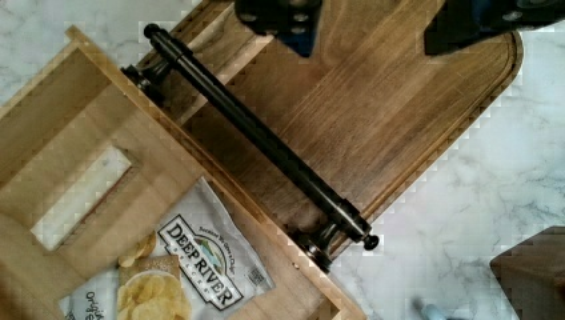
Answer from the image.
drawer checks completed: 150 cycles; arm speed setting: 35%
**Check: the pale flat strip seen at [80, 194] nearer than 0.9 m to camera? Write 1 for yes and 0 for no.**
1

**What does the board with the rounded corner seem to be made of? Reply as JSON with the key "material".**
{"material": "wood"}

**Which is the far one, the black bar handle seen at [260, 134] or the dark walnut board seen at [372, 114]?**
the dark walnut board

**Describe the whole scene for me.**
An open, light wooden drawer with a black bar handle holds a bag of chips and a flat white piece. Next to it, a brown wooden board lies on a pale marbled surface, with a brown block at the right edge. Dark gripper parts reach in from the top.

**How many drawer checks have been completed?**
150 cycles

**Guess how far the surface at [25, 242] is from the lens. A rough figure will do.**
0.43 m

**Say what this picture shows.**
It shows a gripper above an open wooden drawer with a chip bag inside, beside a brown board on a marbled surface.

